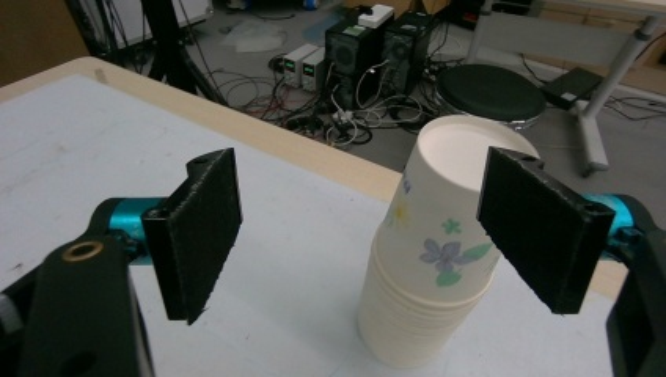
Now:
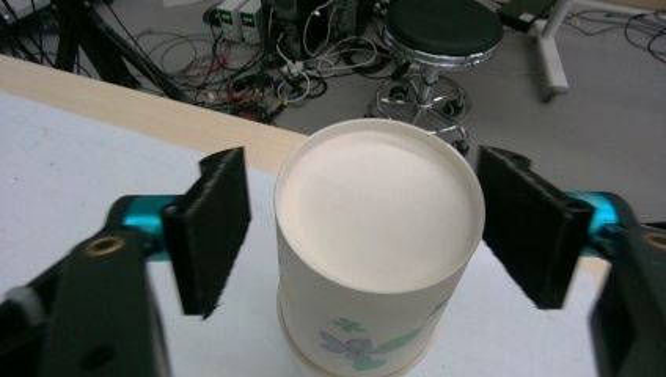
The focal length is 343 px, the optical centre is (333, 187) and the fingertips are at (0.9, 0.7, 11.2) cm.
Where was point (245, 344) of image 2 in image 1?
[314, 311]
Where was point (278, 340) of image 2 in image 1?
[342, 309]
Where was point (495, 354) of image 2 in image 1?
[526, 352]
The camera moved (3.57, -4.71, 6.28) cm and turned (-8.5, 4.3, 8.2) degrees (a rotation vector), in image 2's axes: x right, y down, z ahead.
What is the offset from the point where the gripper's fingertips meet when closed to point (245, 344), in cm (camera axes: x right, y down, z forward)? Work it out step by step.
Match in image 1: (314, 311)
Lens distortion: small
Corrected for the turn = (314, 311) rotated by (8.5, -4.3, -8.2) degrees = (303, 260)
Disparity in y = 260 − 344 = -84 px
Pixels from centre = 260 − 187 = 73 px
Depth = (focal length × move down − pixels from centre × move ahead) ÷ disparity = (343 × (-4.71) − 73 × 6.28) ÷ (-84) = (-1615.53 − 458.44) ÷ (-84) = -2073.97 ÷ (-84) = 24.7 cm
Right of the camera = (x − centre x) × depth ÷ focal length = (245 − 333) × 24.7 ÷ 343 = -6.3 cm
Down from the camera = (y − centre y) × depth ÷ focal length = (344 − 187) × 24.7 ÷ 343 = 11.3 cm
Offset = (right, down, depth) − fingertips = (-6.3, 11.3, 24.7) − (0.9, 0.7, 11.2) = (-7.2, 10.6, 13.5) cm
If I closed now, would that point be between the fingertips? no
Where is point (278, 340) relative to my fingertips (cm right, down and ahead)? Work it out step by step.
Match in image 1: (342, 309)
Lens distortion: small
Corrected for the turn = (342, 309) rotated by (8.5, -4.3, -8.2) degrees = (330, 254)
Disparity in y = 254 − 340 = -86 px
Pixels from centre = 254 − 187 = 67 px
Depth = (focal length × move down − pixels from centre × move ahead) ÷ disparity = (343 × (-4.71) − 67 × 6.28) ÷ (-86) = (-1615.53 − 420.76) ÷ (-86) = -2036.29 ÷ (-86) = 23.7 cm
Right of the camera = (x − centre x) × depth ÷ focal length = (278 − 333) × 23.7 ÷ 343 = -3.8 cm
Down from the camera = (y − centre y) × depth ÷ focal length = (340 − 187) × 23.7 ÷ 343 = 10.6 cm
Offset = (right, down, depth) − fingertips = (-3.8, 10.6, 23.7) − (0.9, 0.7, 11.2) = (-4.7, 9.9, 12.5) cm
If I closed now, would that point be between the fingertips? no
